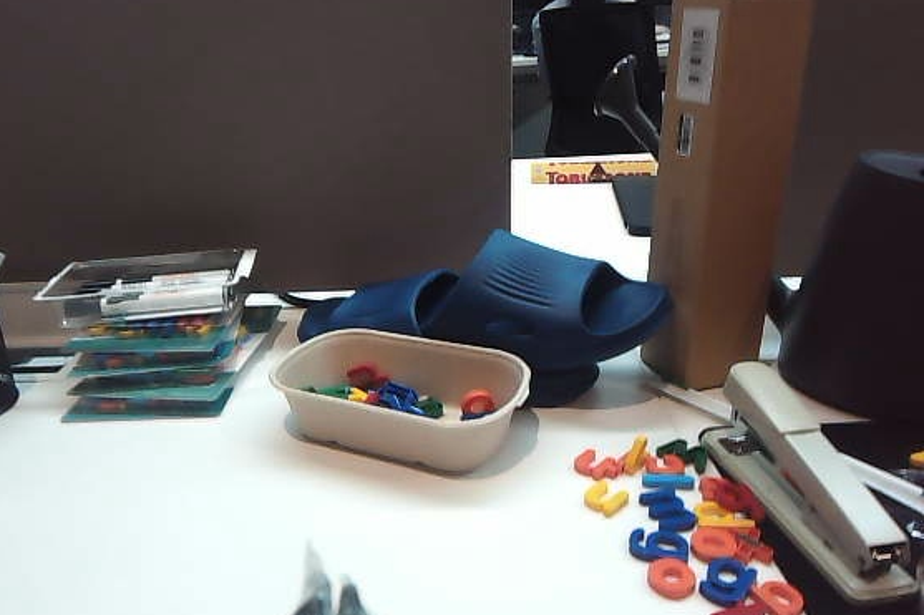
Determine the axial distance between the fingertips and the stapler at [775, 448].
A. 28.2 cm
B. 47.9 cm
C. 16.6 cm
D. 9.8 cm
A
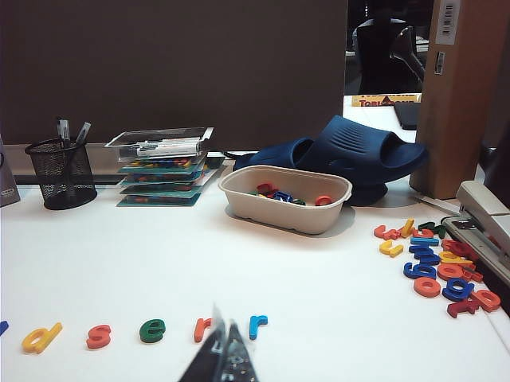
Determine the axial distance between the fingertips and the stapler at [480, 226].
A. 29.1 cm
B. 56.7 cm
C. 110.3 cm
A
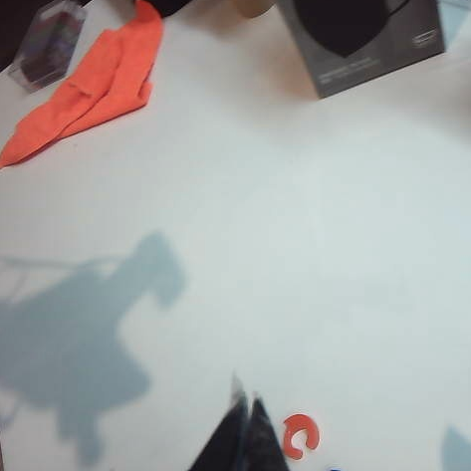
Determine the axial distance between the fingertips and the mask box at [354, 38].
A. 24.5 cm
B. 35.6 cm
B
